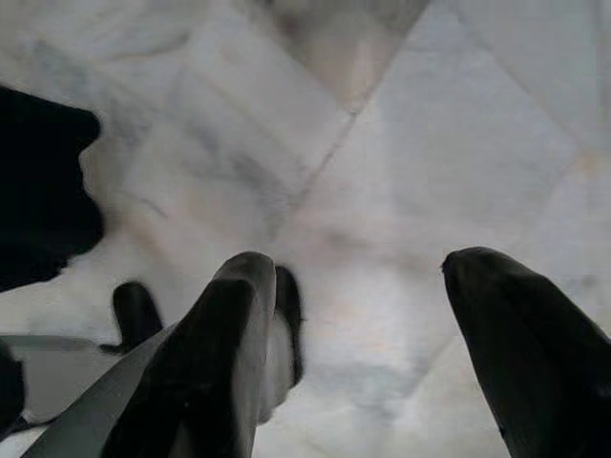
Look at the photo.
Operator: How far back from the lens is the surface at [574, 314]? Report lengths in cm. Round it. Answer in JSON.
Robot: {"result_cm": 6}
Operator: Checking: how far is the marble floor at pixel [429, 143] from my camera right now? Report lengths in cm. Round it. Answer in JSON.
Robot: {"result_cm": 59}
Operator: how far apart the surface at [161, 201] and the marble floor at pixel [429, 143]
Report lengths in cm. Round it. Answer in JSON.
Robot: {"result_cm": 44}
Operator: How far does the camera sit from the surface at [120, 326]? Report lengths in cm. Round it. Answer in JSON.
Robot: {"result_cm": 61}
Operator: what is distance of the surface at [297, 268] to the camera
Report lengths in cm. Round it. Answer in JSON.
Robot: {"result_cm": 62}
